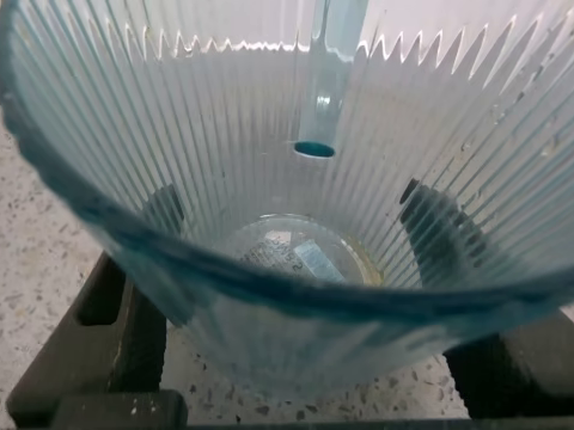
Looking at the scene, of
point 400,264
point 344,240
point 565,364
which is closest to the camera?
point 565,364

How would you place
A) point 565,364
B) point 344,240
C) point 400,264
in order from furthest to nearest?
point 344,240, point 400,264, point 565,364

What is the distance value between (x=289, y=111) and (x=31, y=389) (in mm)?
116

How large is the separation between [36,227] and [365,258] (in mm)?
152

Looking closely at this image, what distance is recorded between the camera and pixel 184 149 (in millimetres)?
126

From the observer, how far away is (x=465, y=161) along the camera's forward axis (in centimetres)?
12.1

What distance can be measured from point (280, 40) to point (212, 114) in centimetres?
3.4

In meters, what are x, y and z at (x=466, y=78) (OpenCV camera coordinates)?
(0.054, -0.042, 0.120)

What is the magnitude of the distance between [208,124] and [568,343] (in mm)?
112

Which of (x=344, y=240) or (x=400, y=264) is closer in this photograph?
(x=400, y=264)

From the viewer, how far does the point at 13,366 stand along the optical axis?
0.460 feet

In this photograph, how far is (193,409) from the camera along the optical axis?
0.446 feet

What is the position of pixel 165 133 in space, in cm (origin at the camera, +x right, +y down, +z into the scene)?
(-3.7, -2.5, 11.6)

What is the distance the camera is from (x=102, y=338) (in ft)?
0.232

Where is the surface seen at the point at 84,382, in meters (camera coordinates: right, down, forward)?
(-0.035, 0.029, 0.064)

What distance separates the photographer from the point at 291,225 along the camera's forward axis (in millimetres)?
165

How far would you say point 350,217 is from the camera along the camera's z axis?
6.21 inches

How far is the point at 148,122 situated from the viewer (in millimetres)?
109

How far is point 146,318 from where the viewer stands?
3.18 inches

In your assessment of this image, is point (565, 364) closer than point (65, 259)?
Yes

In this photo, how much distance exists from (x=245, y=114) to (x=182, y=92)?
27 millimetres

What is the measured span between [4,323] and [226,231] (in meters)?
0.099
